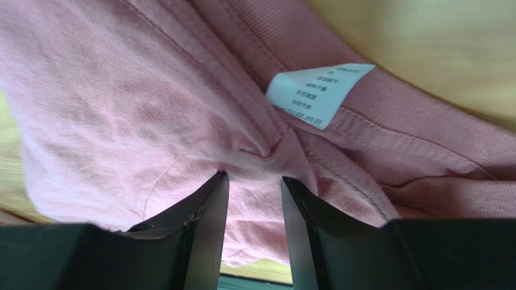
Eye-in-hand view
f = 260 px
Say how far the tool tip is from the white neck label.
Around 2.5 inches.
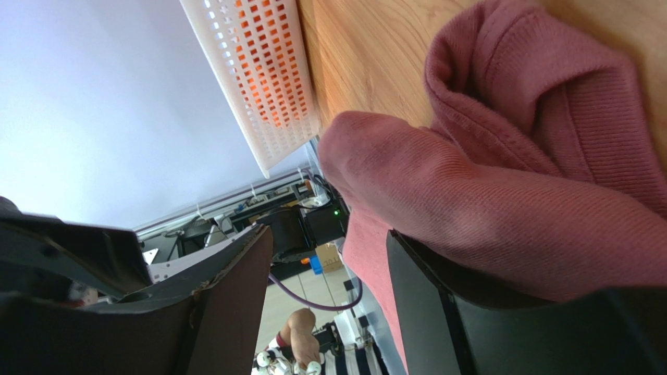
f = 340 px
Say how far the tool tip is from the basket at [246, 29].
Around 10.5 inches.
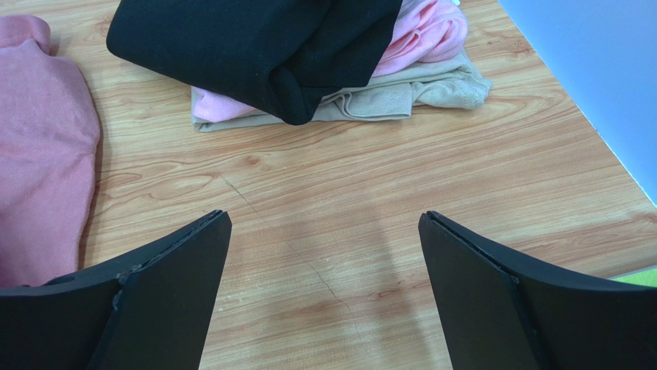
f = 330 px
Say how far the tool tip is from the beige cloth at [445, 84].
Around 6.5 inches.
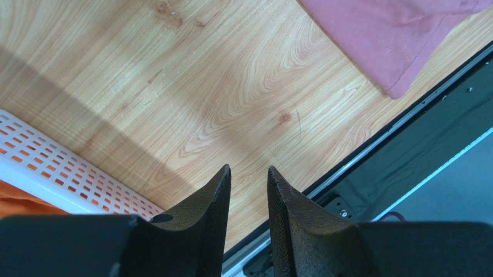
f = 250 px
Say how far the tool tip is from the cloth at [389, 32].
Around 10.4 inches.
